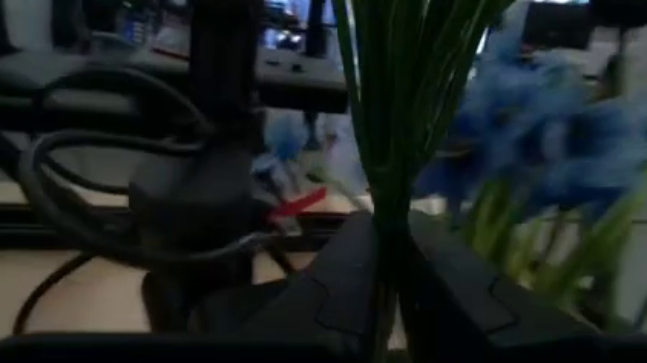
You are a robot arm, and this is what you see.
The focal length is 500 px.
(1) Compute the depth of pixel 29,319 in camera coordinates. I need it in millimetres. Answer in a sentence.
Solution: From the lens, pixel 29,319 is about 418 mm away.
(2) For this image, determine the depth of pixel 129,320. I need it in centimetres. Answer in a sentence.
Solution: The camera sees pixel 129,320 at a depth of 43.0 cm.
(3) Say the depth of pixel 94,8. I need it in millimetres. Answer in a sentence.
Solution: Pixel 94,8 sits 3795 mm from the camera.
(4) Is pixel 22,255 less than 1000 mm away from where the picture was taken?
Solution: Yep.
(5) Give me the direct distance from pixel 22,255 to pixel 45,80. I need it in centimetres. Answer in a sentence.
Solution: distance from pixel 22,255 to pixel 45,80 is roughly 50.1 cm
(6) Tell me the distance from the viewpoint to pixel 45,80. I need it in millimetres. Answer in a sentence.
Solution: The camera is separated from pixel 45,80 by 891 mm.
